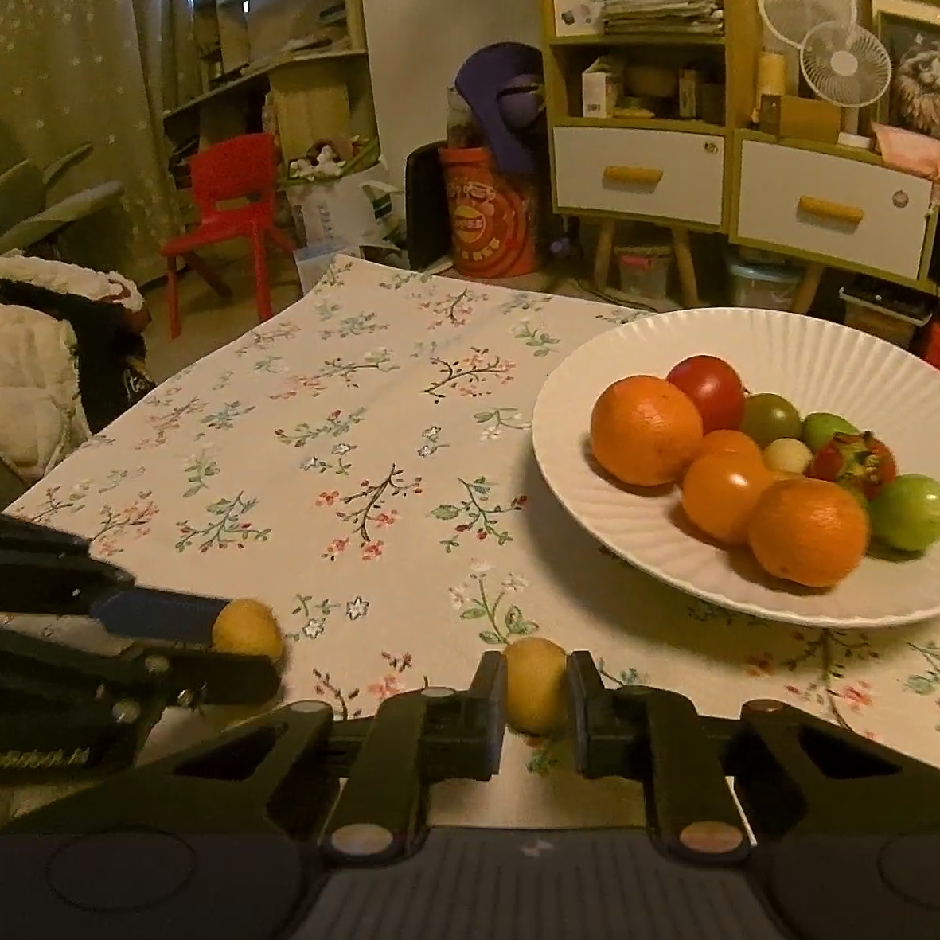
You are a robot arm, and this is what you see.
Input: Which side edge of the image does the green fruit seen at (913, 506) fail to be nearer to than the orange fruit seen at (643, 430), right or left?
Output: left
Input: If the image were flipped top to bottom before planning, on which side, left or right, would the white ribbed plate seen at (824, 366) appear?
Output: right
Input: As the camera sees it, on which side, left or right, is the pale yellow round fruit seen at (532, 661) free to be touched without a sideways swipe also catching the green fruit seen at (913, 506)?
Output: left
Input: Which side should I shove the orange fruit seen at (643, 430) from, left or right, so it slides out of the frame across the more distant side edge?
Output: right
